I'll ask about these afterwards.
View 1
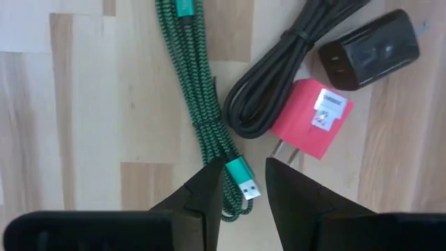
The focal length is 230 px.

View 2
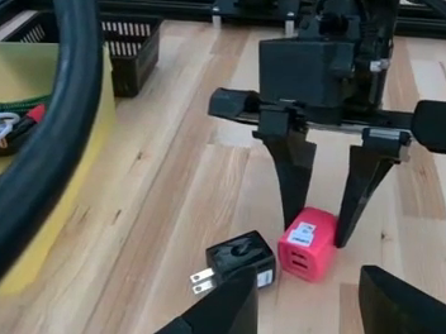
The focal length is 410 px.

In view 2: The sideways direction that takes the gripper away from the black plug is right.
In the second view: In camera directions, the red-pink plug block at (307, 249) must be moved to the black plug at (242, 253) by 4 centimeters left, 0 centimeters down and 0 centimeters back.
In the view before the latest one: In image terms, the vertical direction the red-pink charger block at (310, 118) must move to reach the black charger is up.
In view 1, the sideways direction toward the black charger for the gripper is right.
